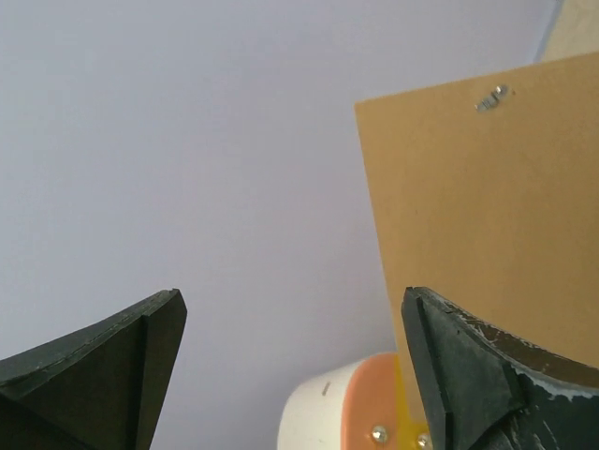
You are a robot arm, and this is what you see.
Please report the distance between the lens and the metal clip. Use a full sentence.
The metal clip is at a depth of 27.2 cm.
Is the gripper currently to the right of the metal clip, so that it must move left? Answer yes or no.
no
